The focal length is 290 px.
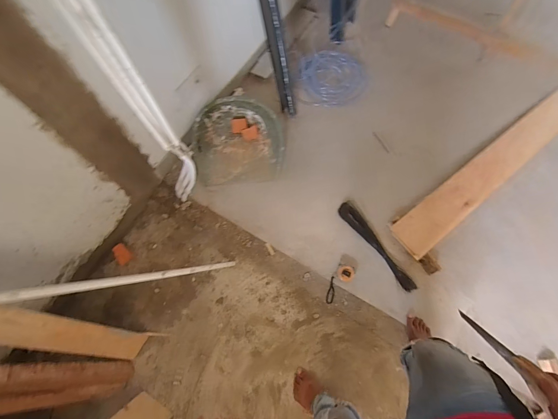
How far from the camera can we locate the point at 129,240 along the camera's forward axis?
4.477 feet

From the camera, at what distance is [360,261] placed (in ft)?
4.175

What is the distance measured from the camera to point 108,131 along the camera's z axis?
1.091m

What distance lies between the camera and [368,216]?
4.545 ft

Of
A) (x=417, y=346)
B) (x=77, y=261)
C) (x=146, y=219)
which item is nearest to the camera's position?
(x=417, y=346)

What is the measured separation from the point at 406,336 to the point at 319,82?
1.350 meters

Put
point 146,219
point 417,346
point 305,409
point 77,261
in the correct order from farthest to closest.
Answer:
point 146,219 → point 77,261 → point 305,409 → point 417,346

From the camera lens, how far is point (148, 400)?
109.8cm

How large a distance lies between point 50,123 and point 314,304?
1.120 m

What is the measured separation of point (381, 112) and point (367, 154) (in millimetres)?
301

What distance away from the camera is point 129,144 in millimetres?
1199

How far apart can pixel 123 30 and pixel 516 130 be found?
5.557 ft

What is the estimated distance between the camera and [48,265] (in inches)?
43.98

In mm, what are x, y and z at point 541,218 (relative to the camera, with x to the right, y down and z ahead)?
(1170, 39, 1309)

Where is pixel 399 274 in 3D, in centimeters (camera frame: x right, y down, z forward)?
(50.7, 27.5, 123.2)

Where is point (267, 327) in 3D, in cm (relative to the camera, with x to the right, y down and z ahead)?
(-4.9, 48.9, 122.0)

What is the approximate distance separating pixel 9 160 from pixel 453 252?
162.0 centimetres

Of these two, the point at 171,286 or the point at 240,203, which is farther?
the point at 240,203

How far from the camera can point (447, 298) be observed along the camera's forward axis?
120.6cm

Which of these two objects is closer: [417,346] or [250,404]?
[417,346]

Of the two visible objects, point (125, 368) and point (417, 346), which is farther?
point (125, 368)

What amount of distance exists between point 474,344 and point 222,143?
55.66 inches

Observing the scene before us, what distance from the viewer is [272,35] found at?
121.5 centimetres
